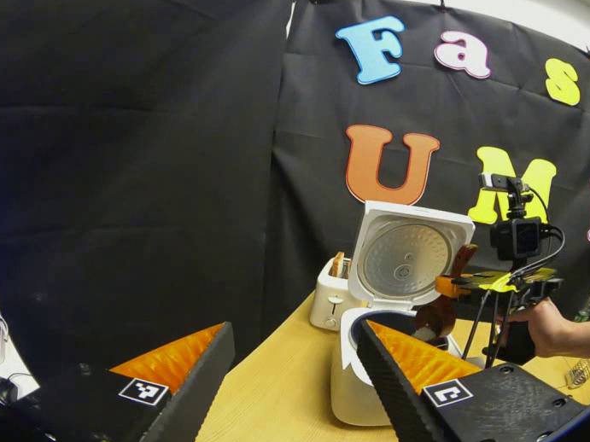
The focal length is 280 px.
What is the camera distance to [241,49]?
650 mm

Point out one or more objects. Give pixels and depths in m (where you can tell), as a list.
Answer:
- white rice cooker (354, 392): 0.282 m
- white toaster (329, 299): 0.609 m
- light wooden table (273, 418)

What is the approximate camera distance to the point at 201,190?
68.7cm

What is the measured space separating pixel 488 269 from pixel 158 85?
1.143 m

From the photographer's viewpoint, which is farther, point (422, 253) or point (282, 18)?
point (282, 18)

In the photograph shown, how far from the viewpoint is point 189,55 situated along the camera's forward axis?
53.2cm

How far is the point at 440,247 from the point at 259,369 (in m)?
0.432

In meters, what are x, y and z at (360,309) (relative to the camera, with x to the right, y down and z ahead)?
(0.130, 0.203, 0.511)

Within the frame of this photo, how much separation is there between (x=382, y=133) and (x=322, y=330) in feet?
2.321

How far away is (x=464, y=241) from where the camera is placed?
44.3cm

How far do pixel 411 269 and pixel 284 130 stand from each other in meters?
0.650

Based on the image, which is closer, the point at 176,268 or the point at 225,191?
the point at 176,268

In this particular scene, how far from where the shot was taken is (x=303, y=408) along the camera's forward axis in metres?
0.353

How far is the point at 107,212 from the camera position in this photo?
495 mm

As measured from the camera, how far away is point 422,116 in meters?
0.780

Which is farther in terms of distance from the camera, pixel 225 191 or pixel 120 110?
pixel 225 191

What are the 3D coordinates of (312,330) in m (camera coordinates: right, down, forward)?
(0.039, 0.303, 0.614)

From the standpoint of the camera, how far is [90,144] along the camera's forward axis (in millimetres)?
428
